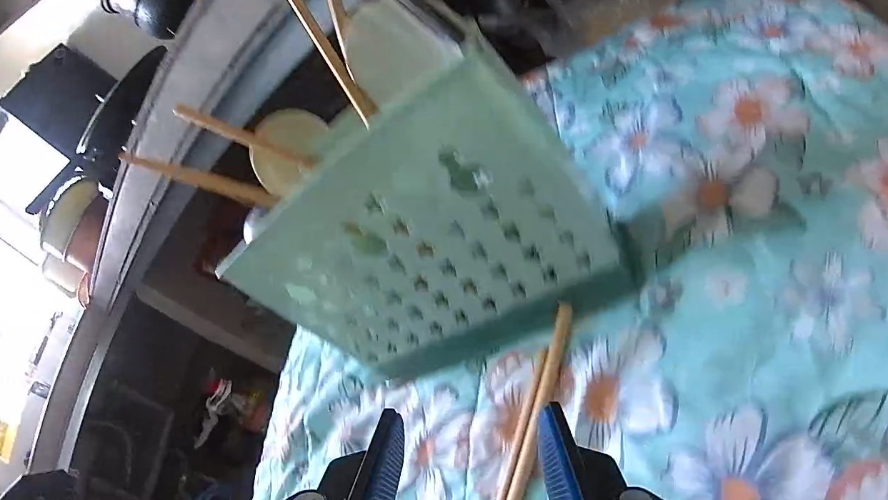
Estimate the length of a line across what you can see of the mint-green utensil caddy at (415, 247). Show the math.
Real size ≈ 15.3 cm
Edges: (334, 123), (484, 353)
Size in pixels = √((484 - 334)² + (353 - 123)²) = 275 px
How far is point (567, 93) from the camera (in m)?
0.318
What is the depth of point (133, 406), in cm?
113.6
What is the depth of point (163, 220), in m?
0.573
